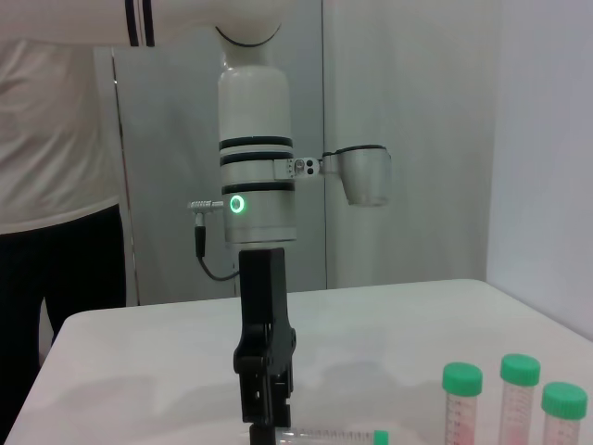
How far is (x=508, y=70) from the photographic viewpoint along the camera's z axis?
2.645ft

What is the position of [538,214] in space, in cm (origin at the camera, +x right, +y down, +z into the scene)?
(31.9, -1.2, 76.4)

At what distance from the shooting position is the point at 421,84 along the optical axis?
1111mm

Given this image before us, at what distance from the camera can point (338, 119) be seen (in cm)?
159.6

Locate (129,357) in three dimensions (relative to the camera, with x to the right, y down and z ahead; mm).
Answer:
(-188, 145, 611)

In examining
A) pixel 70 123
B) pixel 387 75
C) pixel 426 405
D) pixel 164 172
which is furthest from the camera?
pixel 164 172

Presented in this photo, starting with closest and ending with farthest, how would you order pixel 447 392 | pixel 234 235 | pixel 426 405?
pixel 447 392, pixel 234 235, pixel 426 405

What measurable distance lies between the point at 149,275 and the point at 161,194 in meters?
0.274

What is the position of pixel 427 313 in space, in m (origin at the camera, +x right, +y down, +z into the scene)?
(0.167, 0.120, 0.751)

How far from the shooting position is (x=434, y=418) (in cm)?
50.7

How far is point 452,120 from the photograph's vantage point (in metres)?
1.009

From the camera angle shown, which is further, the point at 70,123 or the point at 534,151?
the point at 70,123

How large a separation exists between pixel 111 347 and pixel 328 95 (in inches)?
46.73

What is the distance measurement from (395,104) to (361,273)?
1.657 ft

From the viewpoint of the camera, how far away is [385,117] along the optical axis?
1290 millimetres

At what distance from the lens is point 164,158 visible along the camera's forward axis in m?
1.759

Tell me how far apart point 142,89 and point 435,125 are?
98.6 centimetres

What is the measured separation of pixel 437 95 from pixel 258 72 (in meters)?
0.720

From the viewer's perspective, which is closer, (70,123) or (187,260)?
(70,123)

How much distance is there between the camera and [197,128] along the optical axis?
5.728ft

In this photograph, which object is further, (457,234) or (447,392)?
(457,234)

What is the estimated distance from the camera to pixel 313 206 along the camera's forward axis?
5.966 feet

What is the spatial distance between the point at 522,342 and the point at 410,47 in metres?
0.686
